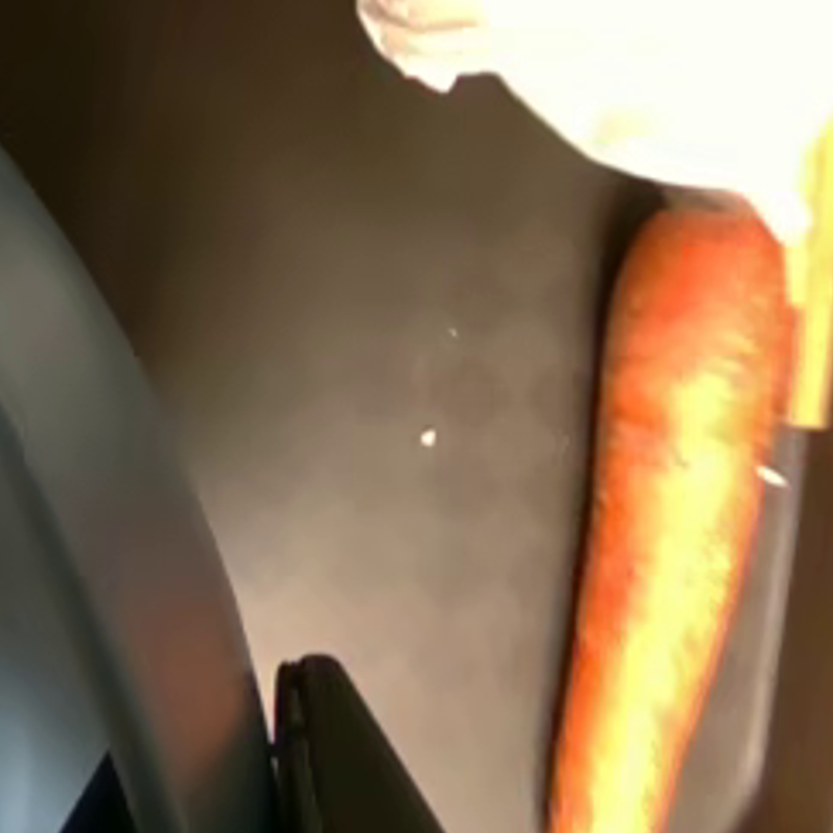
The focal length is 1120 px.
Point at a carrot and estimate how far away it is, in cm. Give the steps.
Position in the image: (697, 354)
Endpoints: (589, 562), (738, 580)
Apparent size = √((738 − 589)² + (580 − 562)²) = 150 px
Physical size ≈ 2.4 cm
Depth = focal length × physical size ÷ apparent size = 1120 × 2.4 ÷ 150 = 17.9 cm
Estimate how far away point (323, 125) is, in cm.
20.0
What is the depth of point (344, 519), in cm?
20.8
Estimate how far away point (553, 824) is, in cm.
20.3
